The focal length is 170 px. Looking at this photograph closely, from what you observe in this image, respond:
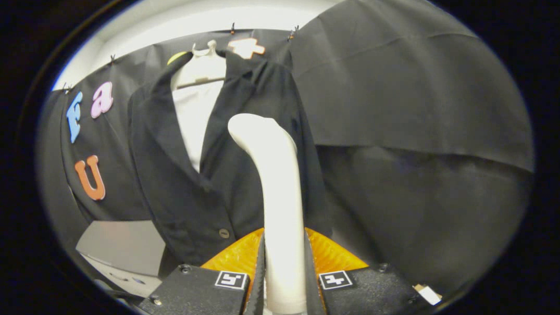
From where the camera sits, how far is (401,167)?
40.7 centimetres

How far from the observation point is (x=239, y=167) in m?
0.327

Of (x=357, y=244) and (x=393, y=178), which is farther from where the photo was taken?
(x=357, y=244)

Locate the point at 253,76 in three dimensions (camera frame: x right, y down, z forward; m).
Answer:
(-0.058, -0.201, 0.322)

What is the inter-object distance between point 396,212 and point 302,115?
481mm

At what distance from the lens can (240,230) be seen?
328mm

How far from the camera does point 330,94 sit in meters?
0.613

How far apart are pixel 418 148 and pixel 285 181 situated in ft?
1.378

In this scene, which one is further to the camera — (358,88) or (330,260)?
(358,88)

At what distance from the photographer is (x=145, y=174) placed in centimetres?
27.1

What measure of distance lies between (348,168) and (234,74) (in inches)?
21.85

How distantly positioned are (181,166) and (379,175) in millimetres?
561

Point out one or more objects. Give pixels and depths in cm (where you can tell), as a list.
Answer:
- pale grey flat panel [116, 246]
- white plastic hanger [204, 59]
- black button-front jacket [179, 191]: 29.5 cm
- white shirt [195, 113]: 30.1 cm
- white plastic garment steamer [275, 197]: 11.9 cm

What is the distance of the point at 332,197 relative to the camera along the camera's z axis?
0.777 meters

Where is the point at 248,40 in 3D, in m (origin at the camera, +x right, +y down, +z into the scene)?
(-0.192, -0.777, 0.723)

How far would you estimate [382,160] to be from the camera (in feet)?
1.537

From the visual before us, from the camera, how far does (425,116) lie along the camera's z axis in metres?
0.289

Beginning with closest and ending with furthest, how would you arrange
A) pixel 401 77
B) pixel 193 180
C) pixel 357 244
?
pixel 193 180, pixel 401 77, pixel 357 244
